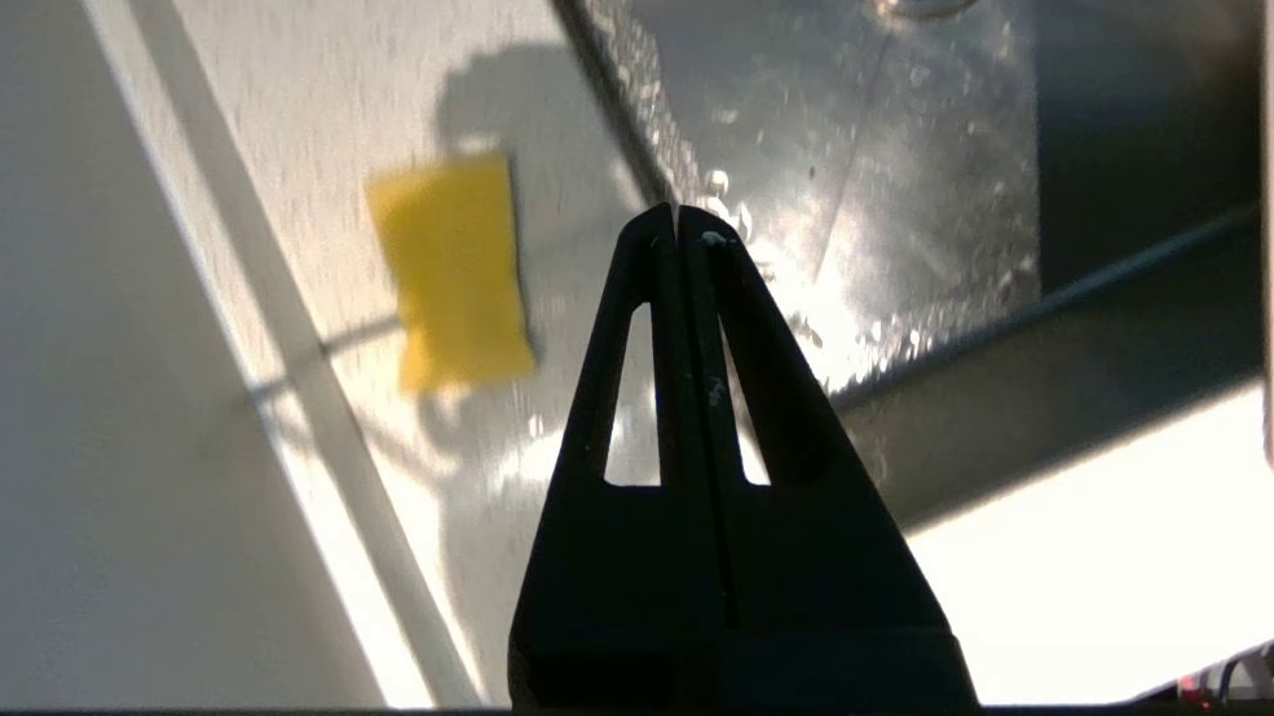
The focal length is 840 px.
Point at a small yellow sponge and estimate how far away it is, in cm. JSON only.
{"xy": [444, 216], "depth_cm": 35.6}
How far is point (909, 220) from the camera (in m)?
0.563
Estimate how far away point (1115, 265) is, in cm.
55.0
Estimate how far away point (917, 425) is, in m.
0.482
